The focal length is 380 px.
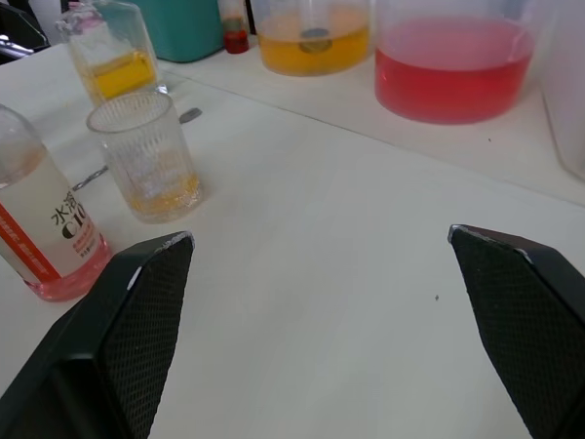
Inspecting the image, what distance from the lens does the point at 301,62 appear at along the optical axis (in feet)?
1.729

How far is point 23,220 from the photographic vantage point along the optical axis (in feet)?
0.770

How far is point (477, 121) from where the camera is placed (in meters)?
0.411

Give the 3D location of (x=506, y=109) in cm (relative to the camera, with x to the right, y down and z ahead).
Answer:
(23.6, -12.1, 41.9)

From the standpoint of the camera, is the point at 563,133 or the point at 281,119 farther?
the point at 281,119

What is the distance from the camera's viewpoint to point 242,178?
0.376 m

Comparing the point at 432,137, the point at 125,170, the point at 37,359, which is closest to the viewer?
the point at 37,359

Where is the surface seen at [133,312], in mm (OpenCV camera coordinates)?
(-28, 16, 65)

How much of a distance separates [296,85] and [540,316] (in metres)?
0.500

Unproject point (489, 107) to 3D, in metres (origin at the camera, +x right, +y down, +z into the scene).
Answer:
(0.210, -0.119, 0.404)

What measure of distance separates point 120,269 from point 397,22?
0.404 m

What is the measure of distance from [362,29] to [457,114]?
0.695ft

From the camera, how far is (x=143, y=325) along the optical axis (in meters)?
0.069

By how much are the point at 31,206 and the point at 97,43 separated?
301 mm

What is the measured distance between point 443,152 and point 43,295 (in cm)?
36.9

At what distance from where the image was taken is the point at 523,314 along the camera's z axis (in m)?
0.073

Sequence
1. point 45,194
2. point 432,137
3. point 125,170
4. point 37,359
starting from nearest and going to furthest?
1. point 37,359
2. point 45,194
3. point 125,170
4. point 432,137

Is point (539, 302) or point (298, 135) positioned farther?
point (298, 135)

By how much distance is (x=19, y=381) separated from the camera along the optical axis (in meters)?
0.056

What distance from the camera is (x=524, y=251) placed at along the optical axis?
7.5cm

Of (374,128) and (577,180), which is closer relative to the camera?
(577,180)

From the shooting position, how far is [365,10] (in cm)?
51.2

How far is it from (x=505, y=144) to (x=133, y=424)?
410 millimetres
